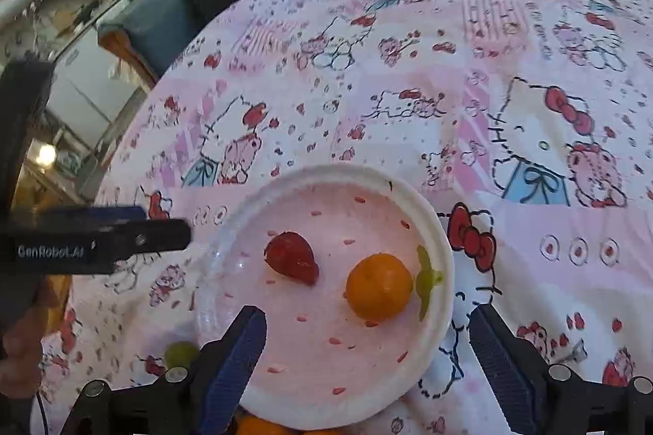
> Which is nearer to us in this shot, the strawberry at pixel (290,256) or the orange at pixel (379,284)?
the orange
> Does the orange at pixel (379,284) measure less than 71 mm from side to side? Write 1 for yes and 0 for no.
1
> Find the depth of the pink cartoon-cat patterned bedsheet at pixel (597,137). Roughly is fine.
roughly 21 cm
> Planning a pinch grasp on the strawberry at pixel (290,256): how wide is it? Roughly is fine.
roughly 4 cm
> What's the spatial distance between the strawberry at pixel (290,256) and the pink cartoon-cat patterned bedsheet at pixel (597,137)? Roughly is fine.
roughly 26 cm
